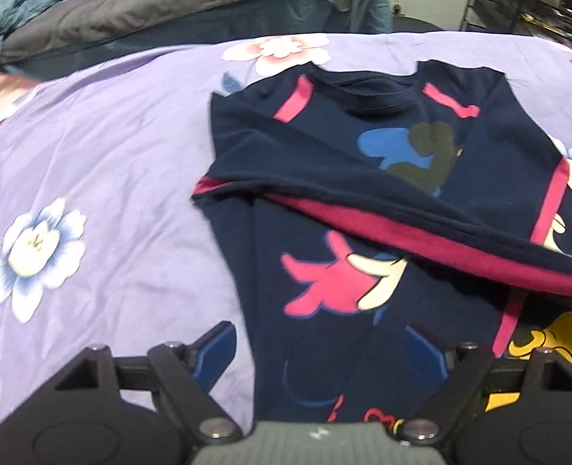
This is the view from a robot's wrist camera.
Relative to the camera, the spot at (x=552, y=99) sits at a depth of 15.5 inches.
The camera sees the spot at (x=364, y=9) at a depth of 32.2 inches.
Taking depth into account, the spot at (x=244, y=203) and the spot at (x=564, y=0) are 45.1 inches apart.
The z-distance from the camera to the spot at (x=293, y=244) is 11.1 inches.
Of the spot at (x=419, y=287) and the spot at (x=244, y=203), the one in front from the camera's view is the spot at (x=419, y=287).
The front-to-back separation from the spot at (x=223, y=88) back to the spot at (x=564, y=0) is 6.9 inches.
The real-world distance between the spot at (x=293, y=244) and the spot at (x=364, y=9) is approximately 34.1 inches.
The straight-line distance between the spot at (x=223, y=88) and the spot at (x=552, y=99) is 19.6 inches.
